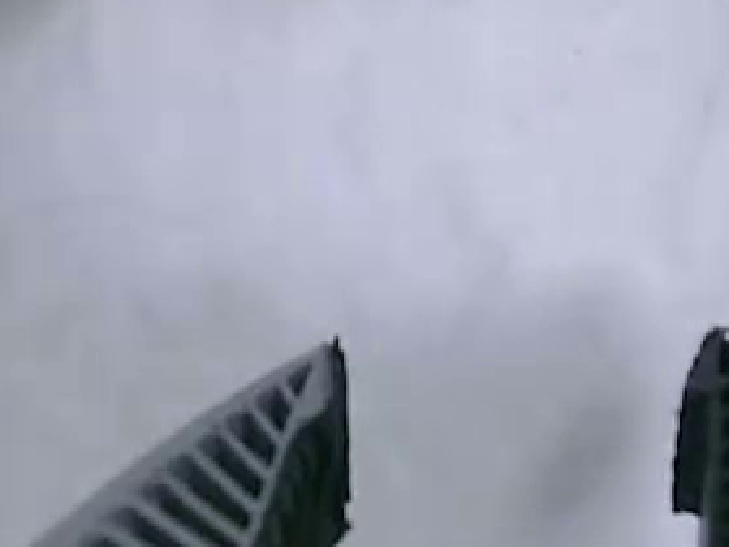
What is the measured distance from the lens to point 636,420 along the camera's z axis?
170 mm

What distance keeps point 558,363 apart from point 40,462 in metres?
0.08

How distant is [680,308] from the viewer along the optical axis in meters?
0.17

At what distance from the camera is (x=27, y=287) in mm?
189

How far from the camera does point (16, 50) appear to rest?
192 millimetres

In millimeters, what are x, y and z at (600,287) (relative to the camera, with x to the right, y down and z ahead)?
(34, 2, 172)

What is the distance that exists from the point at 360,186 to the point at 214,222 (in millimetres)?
24

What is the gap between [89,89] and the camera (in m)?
0.19

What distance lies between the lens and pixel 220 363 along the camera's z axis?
7.17 inches

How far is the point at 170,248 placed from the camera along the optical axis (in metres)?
0.18

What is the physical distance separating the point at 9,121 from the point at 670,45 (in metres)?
0.10

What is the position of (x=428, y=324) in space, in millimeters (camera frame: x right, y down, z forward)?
(10, 8, 177)

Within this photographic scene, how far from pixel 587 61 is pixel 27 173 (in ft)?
0.30

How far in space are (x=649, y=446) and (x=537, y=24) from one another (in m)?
0.06

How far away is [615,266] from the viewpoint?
0.562ft

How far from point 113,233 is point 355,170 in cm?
4.0

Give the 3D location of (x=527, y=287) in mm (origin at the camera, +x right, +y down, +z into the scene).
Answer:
(24, 2, 174)

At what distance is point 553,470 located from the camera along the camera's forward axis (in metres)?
0.17
